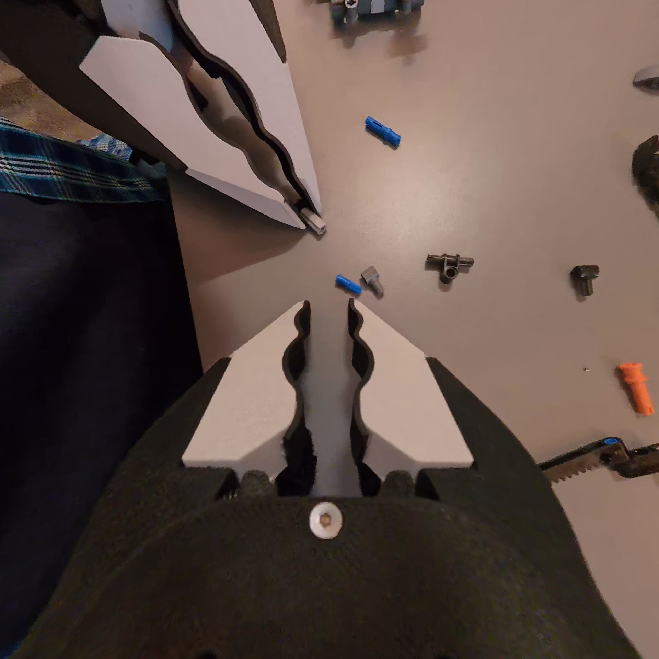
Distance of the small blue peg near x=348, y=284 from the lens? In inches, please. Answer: 6.1 inches.
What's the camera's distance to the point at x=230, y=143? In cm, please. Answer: 12.2 centimetres.
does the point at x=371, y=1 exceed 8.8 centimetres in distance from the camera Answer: Yep.
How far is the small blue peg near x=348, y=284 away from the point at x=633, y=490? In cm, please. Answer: 17.0 centimetres.
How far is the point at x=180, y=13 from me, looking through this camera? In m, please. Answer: 0.098 metres.
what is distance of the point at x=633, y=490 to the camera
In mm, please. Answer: 131 millimetres.
